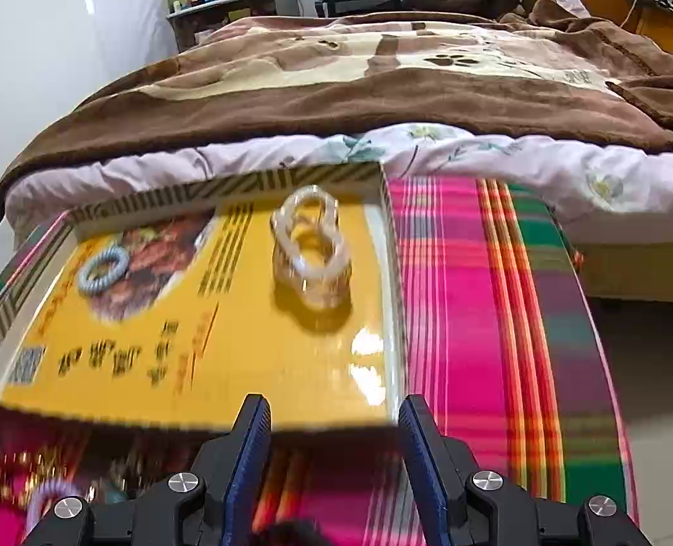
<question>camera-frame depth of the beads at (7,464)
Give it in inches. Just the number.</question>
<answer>6.8</answer>
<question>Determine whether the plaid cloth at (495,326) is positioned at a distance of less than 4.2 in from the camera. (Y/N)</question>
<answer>N</answer>
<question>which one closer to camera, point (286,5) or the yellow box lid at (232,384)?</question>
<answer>yellow box lid at (232,384)</answer>
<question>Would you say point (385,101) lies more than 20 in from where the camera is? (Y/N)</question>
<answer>Y</answer>
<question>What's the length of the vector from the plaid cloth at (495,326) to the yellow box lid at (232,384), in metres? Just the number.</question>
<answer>0.161</answer>
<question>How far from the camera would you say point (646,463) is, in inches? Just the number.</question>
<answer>20.9</answer>
